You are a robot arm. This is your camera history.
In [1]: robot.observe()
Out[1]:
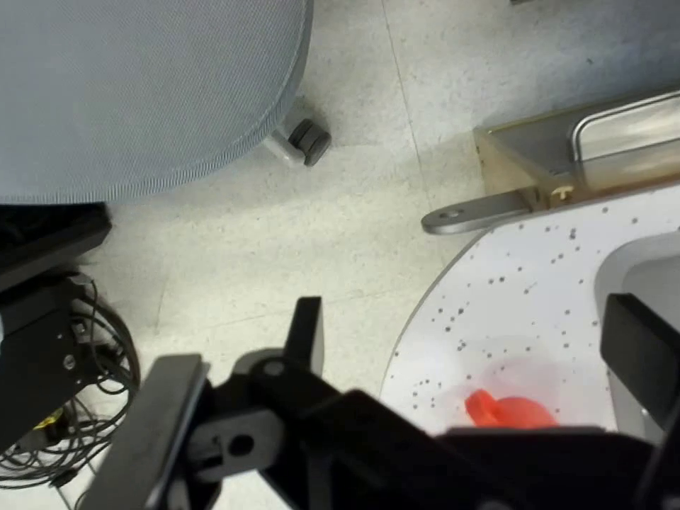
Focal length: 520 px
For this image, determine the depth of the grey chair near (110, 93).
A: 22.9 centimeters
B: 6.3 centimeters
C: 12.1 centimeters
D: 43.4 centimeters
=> D
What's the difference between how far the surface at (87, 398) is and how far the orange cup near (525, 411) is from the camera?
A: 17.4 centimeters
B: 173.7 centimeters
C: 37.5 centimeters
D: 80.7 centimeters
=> D
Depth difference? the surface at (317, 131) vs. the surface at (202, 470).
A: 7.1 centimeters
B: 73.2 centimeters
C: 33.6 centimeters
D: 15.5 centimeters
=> B
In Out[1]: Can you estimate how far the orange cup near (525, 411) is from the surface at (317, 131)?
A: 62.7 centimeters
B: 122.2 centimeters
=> A
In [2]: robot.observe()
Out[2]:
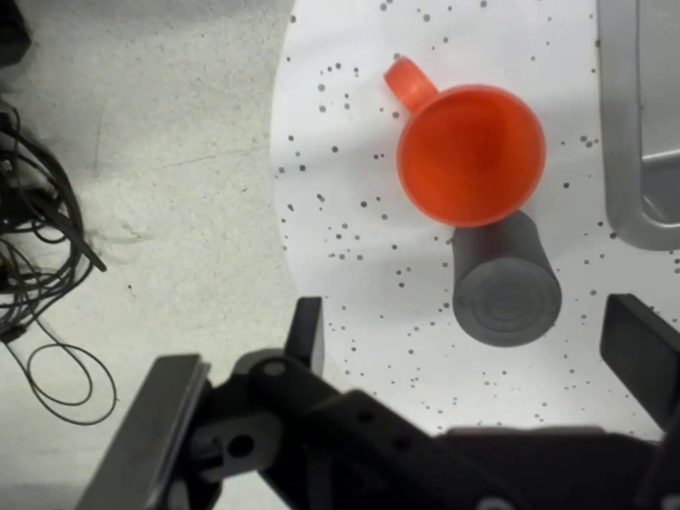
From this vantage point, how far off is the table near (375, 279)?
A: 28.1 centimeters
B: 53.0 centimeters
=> A
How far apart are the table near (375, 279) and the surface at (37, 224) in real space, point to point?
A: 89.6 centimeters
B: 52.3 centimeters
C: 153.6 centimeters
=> A
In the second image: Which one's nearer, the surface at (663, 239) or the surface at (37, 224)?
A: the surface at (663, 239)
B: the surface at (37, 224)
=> A
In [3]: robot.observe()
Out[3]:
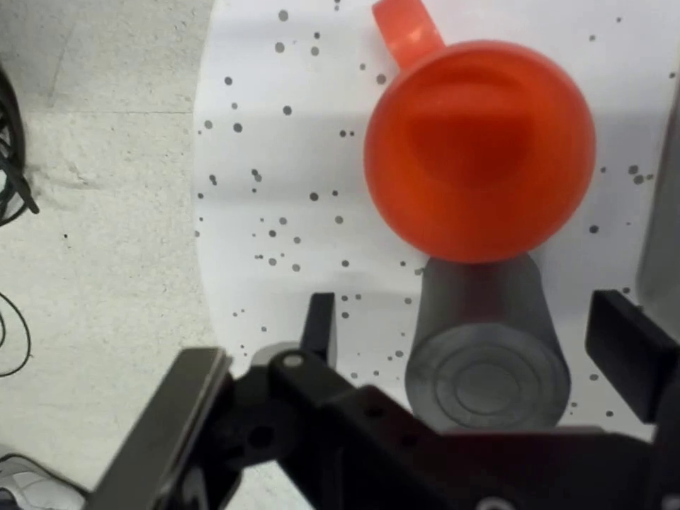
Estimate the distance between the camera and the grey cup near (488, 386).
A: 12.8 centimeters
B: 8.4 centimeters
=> A
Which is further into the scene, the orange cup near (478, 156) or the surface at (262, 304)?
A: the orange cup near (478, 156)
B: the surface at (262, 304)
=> B
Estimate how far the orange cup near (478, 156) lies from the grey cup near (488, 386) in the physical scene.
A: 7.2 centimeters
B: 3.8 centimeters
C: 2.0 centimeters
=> A
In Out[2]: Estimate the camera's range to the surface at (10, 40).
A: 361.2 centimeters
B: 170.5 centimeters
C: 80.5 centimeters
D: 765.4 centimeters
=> C
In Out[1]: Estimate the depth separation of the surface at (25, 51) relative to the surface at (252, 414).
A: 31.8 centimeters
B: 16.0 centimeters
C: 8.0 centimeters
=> A
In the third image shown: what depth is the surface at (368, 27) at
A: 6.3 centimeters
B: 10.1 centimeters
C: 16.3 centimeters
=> C
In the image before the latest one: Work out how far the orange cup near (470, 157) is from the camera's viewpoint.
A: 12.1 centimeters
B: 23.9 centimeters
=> B
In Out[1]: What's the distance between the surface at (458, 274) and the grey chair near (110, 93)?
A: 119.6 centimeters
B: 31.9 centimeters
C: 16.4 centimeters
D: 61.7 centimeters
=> B
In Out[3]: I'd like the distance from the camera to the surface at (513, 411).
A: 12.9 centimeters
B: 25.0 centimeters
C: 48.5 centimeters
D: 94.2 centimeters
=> A
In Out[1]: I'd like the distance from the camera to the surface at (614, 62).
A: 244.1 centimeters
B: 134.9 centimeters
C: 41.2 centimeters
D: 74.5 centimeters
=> D
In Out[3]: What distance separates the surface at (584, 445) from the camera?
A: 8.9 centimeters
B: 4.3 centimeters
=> A
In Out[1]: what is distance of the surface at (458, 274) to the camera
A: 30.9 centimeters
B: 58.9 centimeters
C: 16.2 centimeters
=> A
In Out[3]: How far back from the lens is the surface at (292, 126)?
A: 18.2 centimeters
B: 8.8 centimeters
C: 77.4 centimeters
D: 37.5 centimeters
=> A
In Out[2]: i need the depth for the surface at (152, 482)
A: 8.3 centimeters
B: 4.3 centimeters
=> A
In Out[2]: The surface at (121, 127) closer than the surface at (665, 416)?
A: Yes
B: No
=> B
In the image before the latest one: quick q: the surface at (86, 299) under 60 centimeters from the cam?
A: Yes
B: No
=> B
